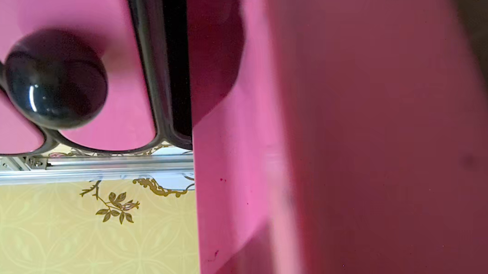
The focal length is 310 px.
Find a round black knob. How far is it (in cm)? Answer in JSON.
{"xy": [55, 72], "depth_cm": 9.7}
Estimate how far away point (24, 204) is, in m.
0.696
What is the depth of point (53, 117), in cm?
10.1
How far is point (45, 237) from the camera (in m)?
0.673
